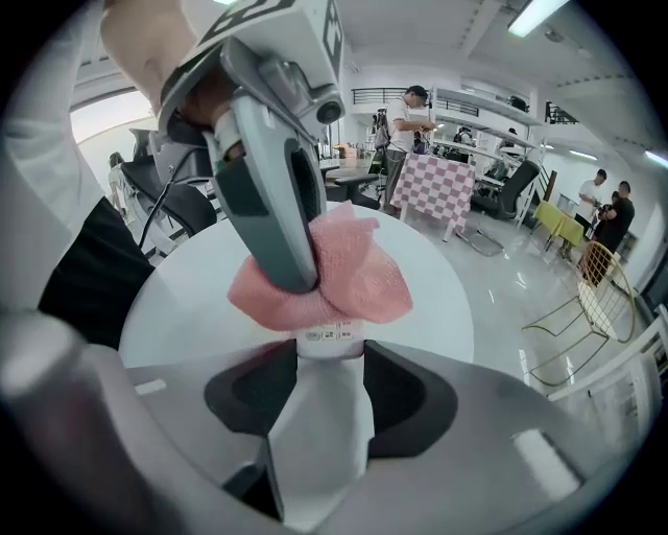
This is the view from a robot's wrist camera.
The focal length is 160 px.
* **camera range to the surface at x=364, y=256:** 9.7 centimeters
* **point-to-point distance the surface at x=399, y=294–the round white table near x=188, y=293:** 25.6 centimeters
* **camera distance the surface at x=315, y=279 minus the surface at x=247, y=209:** 2.5 centimeters
* **farther from camera (the pink cloth near x=361, y=276 vs the surface at x=436, y=231):** the surface at x=436, y=231
